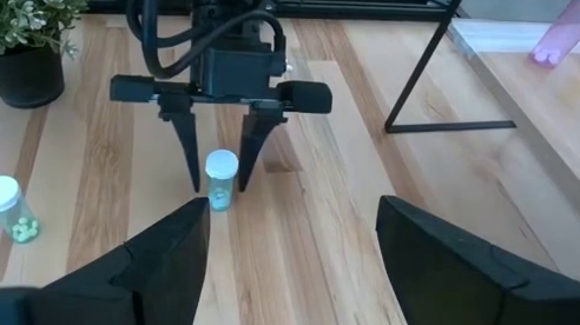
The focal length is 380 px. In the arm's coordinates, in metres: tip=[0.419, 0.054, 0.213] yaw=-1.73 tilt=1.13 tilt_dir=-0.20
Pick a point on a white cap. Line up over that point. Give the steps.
White cap: pixel (222, 163)
Where the gripper would land: below the image
Offset right in the image ≈ -0.030 m
Offset up in the image ≈ 0.147 m
Image right, in the arm's axes = (cos(yaw), sin(yaw)) = (cos(-1.73), sin(-1.73)) = (-0.159, -0.987)
Image up, in the arm's axes = (-sin(yaw), cos(yaw)) = (0.987, -0.159)
Move = offset right · image right + offset up · image up = -0.030 · (-0.159, -0.987) + 0.147 · (0.987, -0.159) = (0.150, 0.006) m
Goal = tip + move = (0.419, 0.054) + (0.150, 0.006) = (0.569, 0.060) m
Distance to move = √(0.150² + 0.006²) = 0.150 m
Lined up before moving (within 0.02 m)? 0.150 ≥ 0.02, so no
